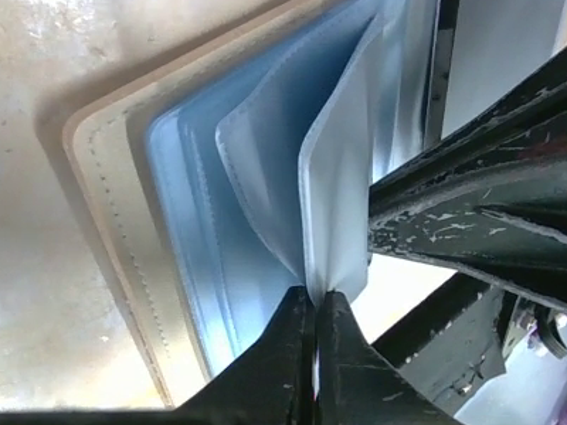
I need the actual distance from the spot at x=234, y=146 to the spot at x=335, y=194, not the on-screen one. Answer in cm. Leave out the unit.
2.4
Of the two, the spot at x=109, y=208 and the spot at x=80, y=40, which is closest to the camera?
spot at x=80, y=40
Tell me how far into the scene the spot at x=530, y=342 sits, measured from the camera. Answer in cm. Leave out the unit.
43.4
